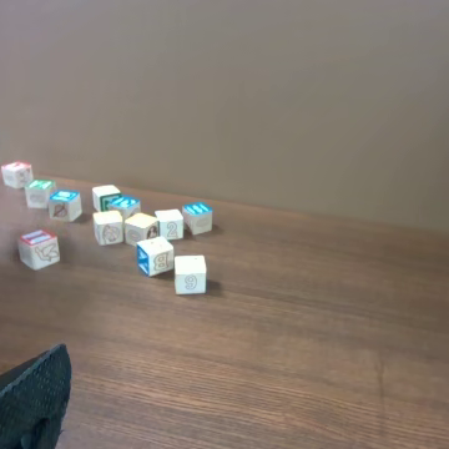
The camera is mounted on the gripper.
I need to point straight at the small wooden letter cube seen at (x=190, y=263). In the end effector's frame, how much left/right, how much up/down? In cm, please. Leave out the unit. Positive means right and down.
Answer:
(-7.9, 14.0)
